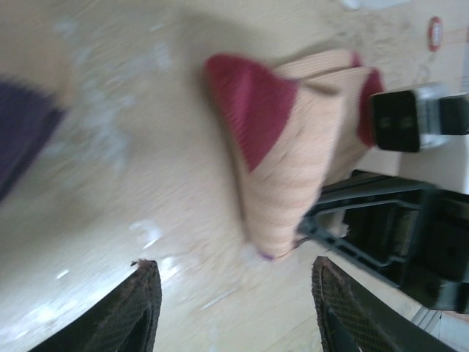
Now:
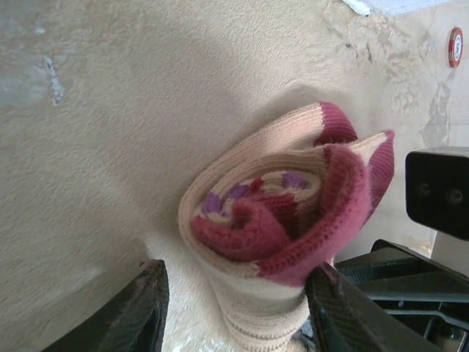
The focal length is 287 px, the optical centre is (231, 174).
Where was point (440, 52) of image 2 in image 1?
[420, 38]
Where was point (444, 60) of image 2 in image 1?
[424, 45]
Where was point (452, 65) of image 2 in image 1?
[432, 49]
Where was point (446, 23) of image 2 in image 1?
[426, 14]
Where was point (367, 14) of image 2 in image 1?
[356, 9]
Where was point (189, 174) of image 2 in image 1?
hidden
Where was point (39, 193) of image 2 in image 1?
[154, 124]
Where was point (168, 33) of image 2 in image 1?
[221, 27]
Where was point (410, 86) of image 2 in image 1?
[393, 67]
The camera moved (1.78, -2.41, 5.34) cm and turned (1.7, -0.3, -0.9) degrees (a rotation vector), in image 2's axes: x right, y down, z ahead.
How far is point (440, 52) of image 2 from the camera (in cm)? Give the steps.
In image 1: (420, 38)
Lens distortion: small
Corrected for the turn = (420, 38) rotated by (-1.7, 0.3, 0.9) degrees = (422, 51)
Parallax in x = 422 − 440 = -18 px
Pixels from centre = 422 − 231 = 191 px
Depth = (focal length × move right − pixels from centre × move ahead) / parallax = (287 × 1.78 − 191 × 5.34) / (-18) = (510.86 − 1019.94) / (-18) = -509.08 / (-18) = 28.3 cm
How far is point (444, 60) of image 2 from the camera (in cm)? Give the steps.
In image 1: (424, 45)
Lens distortion: small
Corrected for the turn = (424, 45) rotated by (-1.7, 0.3, 0.9) degrees = (426, 58)
Parallax in x = 426 − 444 = -18 px
Pixels from centre = 426 − 231 = 195 px
Depth = (focal length × move right − pixels from centre × move ahead) / parallax = (287 × 1.78 − 195 × 5.34) / (-18) = (510.86 − 1041.3) / (-18) = -530.44 / (-18) = 29.5 cm
